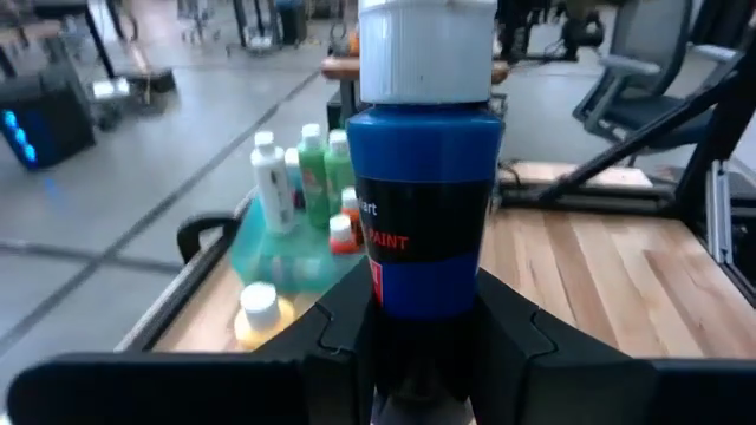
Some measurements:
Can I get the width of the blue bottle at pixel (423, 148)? 2.5 centimetres.
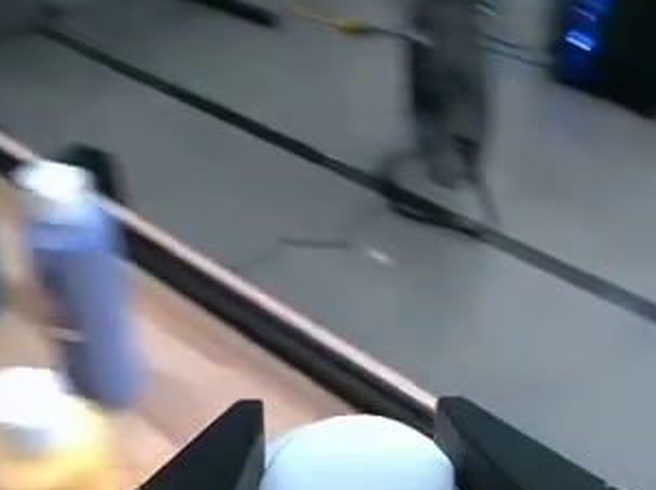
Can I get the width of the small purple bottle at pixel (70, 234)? 4.7 centimetres.
